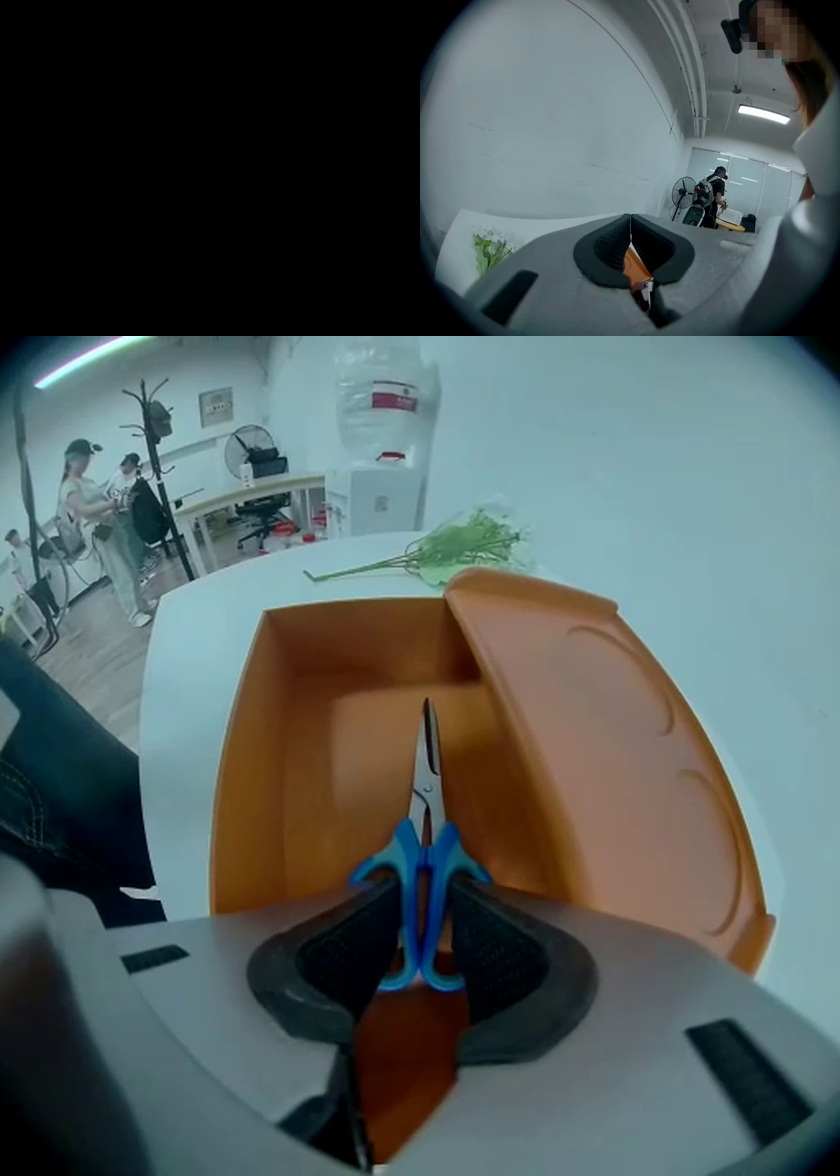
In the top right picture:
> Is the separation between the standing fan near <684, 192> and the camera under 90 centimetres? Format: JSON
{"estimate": false}
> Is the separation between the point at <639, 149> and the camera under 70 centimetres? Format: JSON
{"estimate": false}
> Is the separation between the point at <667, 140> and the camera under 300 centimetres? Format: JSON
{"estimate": true}
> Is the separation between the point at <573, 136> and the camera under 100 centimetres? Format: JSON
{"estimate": true}
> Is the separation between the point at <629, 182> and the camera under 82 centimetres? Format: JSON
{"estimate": false}
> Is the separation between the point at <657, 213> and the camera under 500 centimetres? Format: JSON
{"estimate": true}
